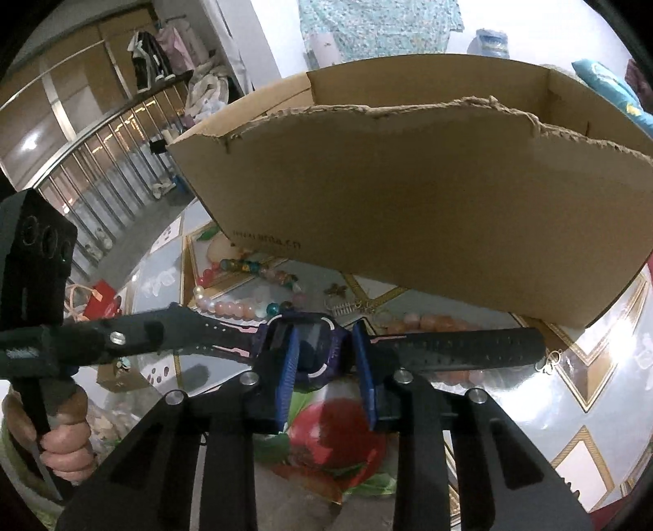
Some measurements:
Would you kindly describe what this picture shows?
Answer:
A black gripper holds a dark wristwatch above a patterned table with beaded bracelets and an open box on it, while a hand is visible at the left and a metal railing stands in the background.
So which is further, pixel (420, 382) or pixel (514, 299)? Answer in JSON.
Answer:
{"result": "pixel (514, 299)"}
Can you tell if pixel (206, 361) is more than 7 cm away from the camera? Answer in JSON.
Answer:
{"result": true}
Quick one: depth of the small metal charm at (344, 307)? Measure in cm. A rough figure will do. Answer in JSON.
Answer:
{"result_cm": 14}
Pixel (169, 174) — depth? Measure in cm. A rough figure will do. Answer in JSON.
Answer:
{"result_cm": 206}
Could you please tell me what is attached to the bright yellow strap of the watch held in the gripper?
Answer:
The strap of the watch in the gripper is actually black, not yellow.
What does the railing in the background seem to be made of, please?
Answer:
It seems to be made of metal.
